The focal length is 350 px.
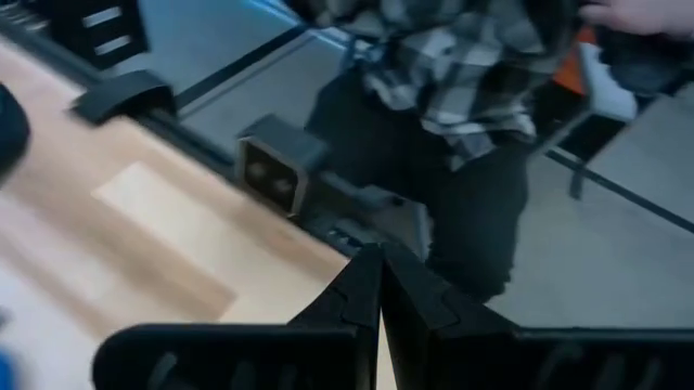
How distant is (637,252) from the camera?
1.434 meters

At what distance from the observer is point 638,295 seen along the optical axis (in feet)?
4.280

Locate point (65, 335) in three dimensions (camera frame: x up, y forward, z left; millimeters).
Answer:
(-65, 166, 136)

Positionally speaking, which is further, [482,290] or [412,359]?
[482,290]

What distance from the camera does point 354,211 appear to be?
0.207 meters

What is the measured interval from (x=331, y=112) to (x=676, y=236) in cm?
173.8

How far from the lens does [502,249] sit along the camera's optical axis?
1.954 feet

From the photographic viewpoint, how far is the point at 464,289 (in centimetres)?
63.0

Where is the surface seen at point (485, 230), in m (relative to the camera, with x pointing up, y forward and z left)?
(-0.055, 0.609, -0.235)

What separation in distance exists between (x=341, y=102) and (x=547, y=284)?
40.71 inches

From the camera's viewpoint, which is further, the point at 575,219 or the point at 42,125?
the point at 575,219

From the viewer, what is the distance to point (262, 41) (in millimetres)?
1644

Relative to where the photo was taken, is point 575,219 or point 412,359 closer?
point 412,359

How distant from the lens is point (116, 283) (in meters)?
0.184

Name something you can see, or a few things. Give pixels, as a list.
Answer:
- plaid shirt [465,54]

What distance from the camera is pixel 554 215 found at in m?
1.463

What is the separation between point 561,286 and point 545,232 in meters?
0.229

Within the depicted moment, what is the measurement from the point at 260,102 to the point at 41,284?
1313 mm
